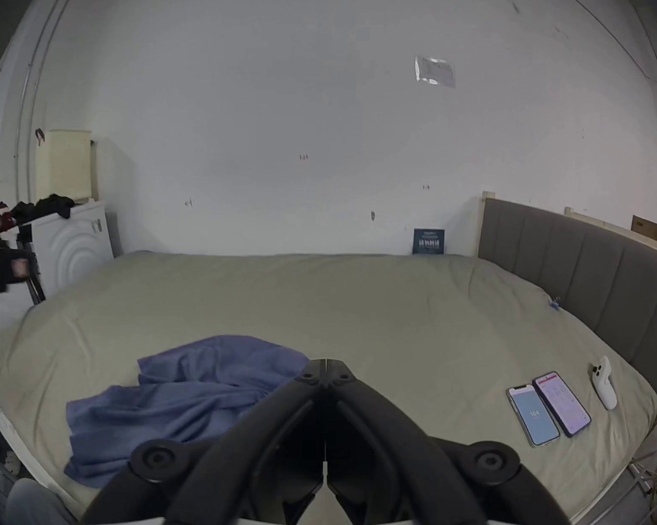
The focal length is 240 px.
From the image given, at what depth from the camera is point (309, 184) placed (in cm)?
111.2

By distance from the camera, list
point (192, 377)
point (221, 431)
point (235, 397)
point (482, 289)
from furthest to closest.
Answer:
point (482, 289) > point (192, 377) > point (235, 397) > point (221, 431)

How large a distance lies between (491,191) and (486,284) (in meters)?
0.669

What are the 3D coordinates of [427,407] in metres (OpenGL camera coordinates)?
(0.171, -0.253, -0.347)

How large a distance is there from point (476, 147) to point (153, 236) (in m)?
1.901

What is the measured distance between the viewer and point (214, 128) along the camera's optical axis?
1.009m

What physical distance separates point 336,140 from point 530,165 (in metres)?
1.175

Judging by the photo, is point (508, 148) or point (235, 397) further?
point (508, 148)

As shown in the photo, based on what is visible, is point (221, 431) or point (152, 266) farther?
point (152, 266)

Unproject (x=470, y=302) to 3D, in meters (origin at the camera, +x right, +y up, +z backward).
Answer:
(0.439, -0.125, -0.654)

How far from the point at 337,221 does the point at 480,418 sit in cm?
100.9

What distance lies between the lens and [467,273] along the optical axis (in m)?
0.871

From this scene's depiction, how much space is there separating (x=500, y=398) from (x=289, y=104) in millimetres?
1309

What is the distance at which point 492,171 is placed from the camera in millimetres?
1058

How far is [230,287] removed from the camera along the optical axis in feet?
2.555

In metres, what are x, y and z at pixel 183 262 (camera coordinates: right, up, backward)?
(-0.689, -0.001, -1.012)

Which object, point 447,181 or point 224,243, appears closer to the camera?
point 447,181

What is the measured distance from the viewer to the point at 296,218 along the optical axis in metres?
1.163

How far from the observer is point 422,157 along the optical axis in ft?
3.475

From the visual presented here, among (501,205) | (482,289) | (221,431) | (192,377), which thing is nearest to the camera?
(221,431)

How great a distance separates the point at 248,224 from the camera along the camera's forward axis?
1172mm

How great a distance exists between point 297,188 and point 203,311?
73.2 cm

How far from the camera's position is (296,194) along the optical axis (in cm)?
112.7
